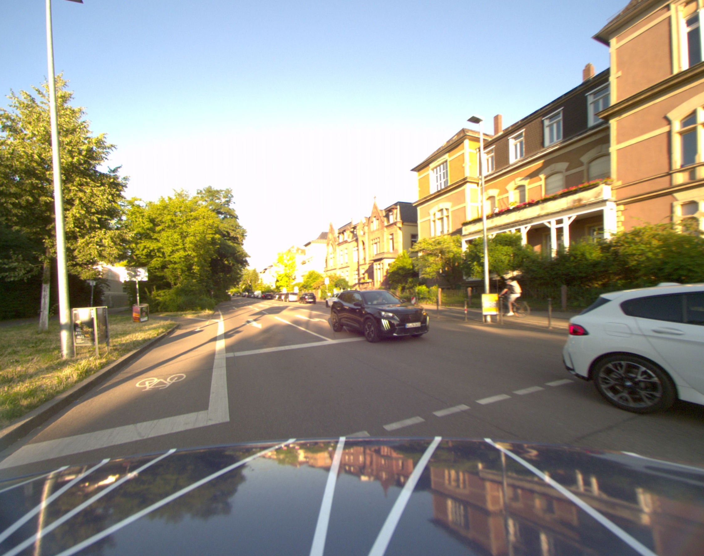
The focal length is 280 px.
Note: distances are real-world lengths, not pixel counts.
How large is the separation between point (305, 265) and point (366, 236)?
37.4 meters

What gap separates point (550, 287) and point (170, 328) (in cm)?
1980

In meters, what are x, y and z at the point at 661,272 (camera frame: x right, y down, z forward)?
(11.38, -0.18, 10.87)

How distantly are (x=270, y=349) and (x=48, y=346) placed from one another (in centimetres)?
741

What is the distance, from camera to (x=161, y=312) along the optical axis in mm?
25362

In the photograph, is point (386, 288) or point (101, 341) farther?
point (386, 288)

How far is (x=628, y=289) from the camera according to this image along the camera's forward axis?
43.9 ft

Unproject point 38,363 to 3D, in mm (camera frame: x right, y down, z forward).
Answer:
(-7380, 2000, 6260)

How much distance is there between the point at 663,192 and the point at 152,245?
35039 mm

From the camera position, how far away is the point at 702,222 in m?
13.5

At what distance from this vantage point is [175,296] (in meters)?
25.1

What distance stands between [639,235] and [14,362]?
72.6 feet

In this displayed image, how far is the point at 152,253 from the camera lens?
2517 centimetres

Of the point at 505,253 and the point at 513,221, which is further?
the point at 513,221

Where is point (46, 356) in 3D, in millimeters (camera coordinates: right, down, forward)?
(-7978, 2055, 6972)

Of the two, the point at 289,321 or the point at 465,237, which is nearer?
the point at 289,321

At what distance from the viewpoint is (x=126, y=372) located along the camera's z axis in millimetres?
6394

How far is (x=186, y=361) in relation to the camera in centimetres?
715

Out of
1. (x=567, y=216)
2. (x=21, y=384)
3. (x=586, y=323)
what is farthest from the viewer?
(x=567, y=216)

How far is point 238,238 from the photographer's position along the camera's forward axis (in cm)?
4534

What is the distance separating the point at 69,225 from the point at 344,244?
145ft

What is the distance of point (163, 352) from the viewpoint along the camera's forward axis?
8465 mm

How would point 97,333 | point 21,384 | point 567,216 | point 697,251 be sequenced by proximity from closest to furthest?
point 21,384, point 97,333, point 697,251, point 567,216
